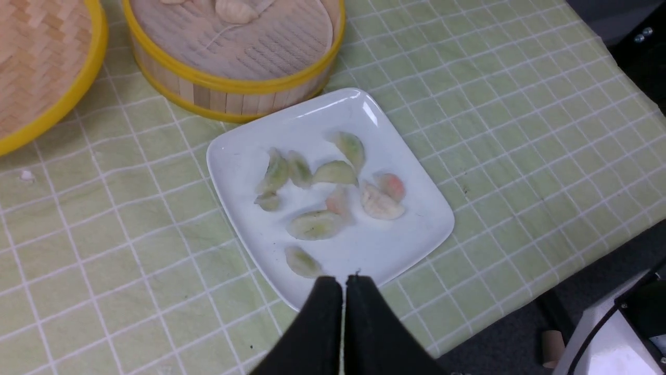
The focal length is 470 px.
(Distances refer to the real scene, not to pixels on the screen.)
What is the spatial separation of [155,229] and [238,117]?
0.528 ft

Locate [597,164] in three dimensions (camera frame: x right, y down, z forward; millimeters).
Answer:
(374, -41, 674)

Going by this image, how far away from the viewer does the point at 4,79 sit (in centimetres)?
49.4

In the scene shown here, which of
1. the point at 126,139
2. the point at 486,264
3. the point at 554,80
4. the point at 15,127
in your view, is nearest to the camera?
the point at 15,127

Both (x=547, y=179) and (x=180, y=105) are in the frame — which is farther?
(x=547, y=179)

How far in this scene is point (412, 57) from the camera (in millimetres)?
678

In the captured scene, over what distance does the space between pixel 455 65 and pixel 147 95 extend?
16.74 inches

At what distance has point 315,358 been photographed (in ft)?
0.256

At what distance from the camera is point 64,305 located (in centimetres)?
43.9

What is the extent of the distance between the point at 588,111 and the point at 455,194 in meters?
0.289

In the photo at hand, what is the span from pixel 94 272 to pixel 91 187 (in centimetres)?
9.1

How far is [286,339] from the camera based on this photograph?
0.277 feet

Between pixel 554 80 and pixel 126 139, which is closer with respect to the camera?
pixel 126 139

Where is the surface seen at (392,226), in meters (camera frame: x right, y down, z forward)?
(0.066, 0.039, 0.547)

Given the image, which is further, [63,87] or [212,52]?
[212,52]

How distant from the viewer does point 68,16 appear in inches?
19.94

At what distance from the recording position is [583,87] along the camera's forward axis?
0.735m

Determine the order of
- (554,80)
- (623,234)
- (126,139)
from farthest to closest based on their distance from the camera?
(554,80), (623,234), (126,139)

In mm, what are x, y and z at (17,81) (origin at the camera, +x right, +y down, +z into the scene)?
(-331, -116, 491)

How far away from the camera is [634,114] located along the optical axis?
2.417ft

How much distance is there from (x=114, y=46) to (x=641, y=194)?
0.731 m

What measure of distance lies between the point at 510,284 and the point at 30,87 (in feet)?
1.869

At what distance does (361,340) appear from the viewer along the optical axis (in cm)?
8.6
